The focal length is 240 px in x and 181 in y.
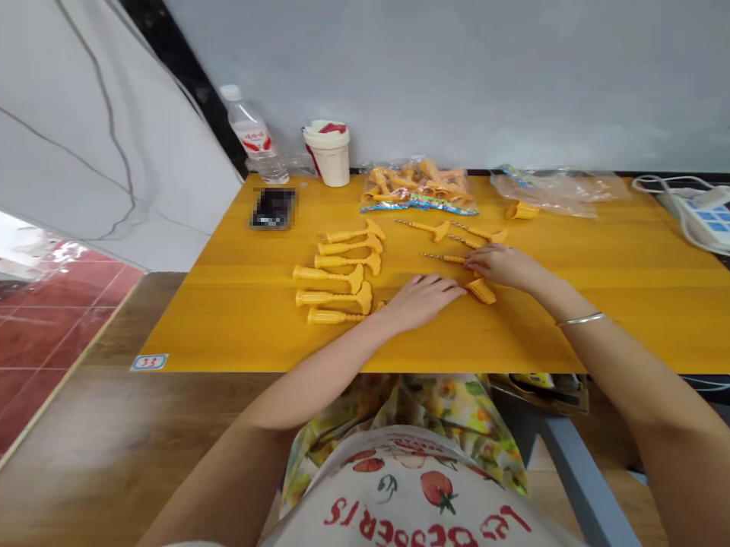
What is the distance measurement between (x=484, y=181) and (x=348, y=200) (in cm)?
36.1

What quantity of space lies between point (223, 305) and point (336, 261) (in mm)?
205

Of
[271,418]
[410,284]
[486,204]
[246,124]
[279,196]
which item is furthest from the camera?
[279,196]

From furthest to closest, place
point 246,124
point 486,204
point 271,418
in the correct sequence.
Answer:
point 486,204 → point 246,124 → point 271,418

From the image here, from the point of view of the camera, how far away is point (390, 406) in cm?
44.8

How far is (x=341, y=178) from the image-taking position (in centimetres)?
56.0

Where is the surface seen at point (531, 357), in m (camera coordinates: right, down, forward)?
(0.267, 0.178, 0.366)

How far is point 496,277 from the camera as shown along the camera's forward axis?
1.126 ft

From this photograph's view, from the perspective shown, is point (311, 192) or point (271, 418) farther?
point (311, 192)

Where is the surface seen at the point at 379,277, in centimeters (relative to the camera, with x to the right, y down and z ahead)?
(2.8, 1.0, 42.9)

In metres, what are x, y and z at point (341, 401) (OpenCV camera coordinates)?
(-0.044, 0.332, 0.478)

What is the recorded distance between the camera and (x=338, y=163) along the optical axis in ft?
1.680

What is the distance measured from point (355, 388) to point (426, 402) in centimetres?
15.0

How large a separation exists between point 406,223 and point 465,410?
505 mm

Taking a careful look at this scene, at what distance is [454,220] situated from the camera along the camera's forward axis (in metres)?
0.488

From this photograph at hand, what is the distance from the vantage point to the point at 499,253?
343 millimetres

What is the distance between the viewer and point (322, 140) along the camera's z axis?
1.520ft

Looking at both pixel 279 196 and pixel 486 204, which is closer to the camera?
pixel 486 204

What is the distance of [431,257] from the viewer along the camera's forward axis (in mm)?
442

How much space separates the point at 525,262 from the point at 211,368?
0.496 m

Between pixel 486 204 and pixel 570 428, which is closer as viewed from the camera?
pixel 570 428

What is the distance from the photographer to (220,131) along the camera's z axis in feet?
1.714

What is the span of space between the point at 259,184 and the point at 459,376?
28.86 inches
